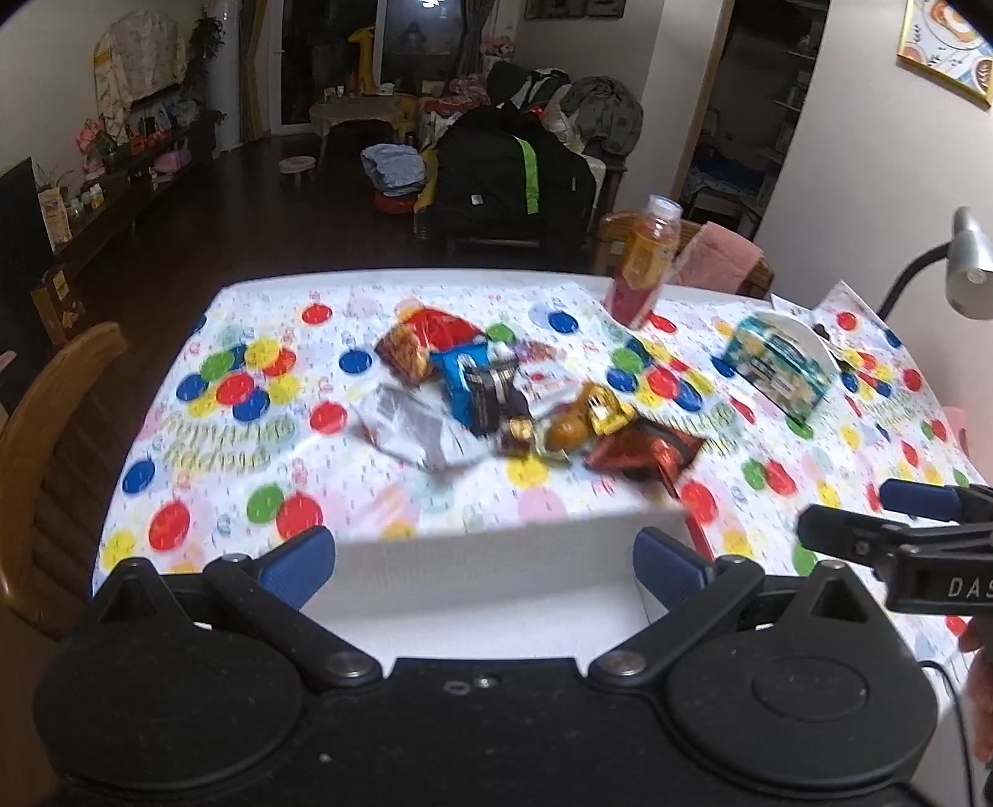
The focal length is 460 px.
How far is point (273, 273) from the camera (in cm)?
190.2
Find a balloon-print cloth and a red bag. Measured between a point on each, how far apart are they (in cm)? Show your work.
Balloon-print cloth: pixel (186, 485), depth ≈ 36.3 cm
Red bag: pixel (428, 336), depth ≈ 46.7 cm
Offset across the image ≈ 26.5 cm
Depth offset = 46.7 − 36.3 = 10.4 cm
Distance = √(offset across the image² + depth offset²) = √(26.5² + 10.4²) = 28.5 cm
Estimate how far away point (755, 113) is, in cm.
278.0
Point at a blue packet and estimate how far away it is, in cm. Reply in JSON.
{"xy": [457, 364], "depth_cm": 46.3}
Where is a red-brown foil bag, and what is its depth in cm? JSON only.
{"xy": [645, 454], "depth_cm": 40.7}
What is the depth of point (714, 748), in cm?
4.0
